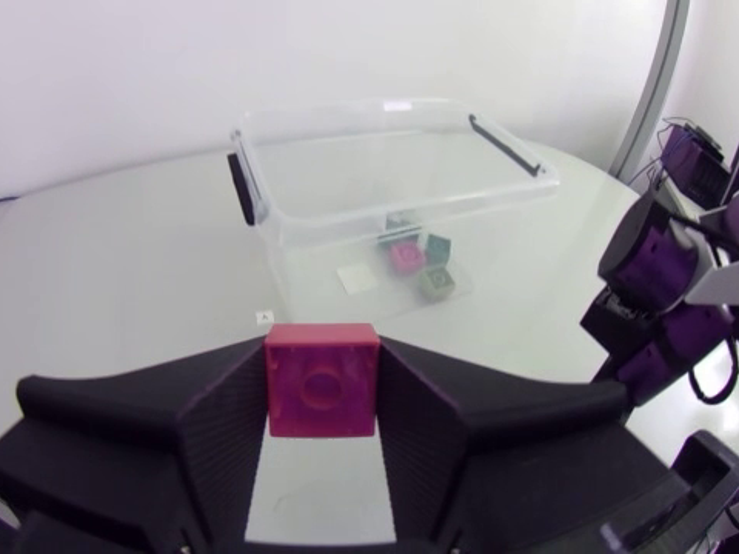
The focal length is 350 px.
> Give the depth of the spot at pixel <233, 165> relative to the camera.
Maybe 0.263 m.
> Give the depth of the spot at pixel <564, 23> relative to the camera.
0.610 m from the camera.
> How far away does the spot at pixel <615, 345> sit from the point where this was shot?
It's roughly 0.213 m from the lens.
> How much extra depth does the spot at pixel <341, 206> have over the spot at pixel <260, 133>?
The spot at pixel <341, 206> is farther by 0.111 m.
> Out of the spot at pixel <478, 183> and the spot at pixel <445, 259>, which one is the farther away?
The spot at pixel <478, 183> is the farther one.
> What distance is there between the spot at pixel <341, 206> and the spot at pixel <260, 133>?
Roughly 0.142 m in a straight line.
